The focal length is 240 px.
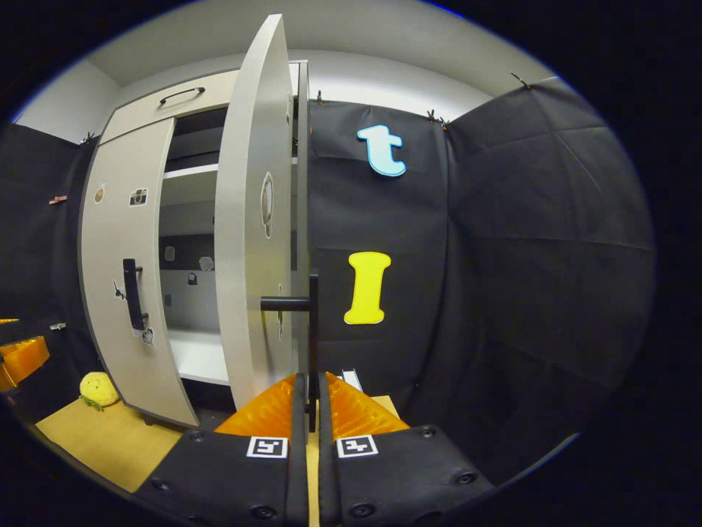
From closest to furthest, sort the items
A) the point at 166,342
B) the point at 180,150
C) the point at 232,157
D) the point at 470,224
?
the point at 232,157 < the point at 166,342 < the point at 180,150 < the point at 470,224

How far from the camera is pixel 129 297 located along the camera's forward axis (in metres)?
0.23

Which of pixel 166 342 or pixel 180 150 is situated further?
pixel 180 150

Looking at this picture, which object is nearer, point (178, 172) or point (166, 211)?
point (178, 172)

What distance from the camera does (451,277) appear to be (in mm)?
909

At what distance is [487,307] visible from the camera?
0.71m

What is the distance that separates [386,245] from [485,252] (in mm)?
373

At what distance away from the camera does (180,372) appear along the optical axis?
0.30m

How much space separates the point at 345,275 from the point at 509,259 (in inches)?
22.81

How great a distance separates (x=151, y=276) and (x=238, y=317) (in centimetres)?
30.1

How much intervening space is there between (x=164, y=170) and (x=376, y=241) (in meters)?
0.78

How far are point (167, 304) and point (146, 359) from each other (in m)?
0.31

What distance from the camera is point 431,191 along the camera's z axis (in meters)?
0.91

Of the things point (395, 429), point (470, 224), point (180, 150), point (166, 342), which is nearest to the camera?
point (395, 429)

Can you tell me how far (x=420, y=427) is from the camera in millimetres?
65

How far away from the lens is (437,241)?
0.92 m

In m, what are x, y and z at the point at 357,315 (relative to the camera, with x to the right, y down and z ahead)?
(0.030, 0.220, 0.871)

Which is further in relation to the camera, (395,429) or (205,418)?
(205,418)

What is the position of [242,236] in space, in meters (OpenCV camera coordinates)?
(-0.051, -0.015, 0.103)

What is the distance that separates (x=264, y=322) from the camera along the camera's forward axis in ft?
0.47

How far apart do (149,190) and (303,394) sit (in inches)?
15.41

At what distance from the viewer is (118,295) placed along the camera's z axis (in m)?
0.26

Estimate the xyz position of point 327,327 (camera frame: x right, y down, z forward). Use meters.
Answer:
(-0.084, 0.272, 0.850)
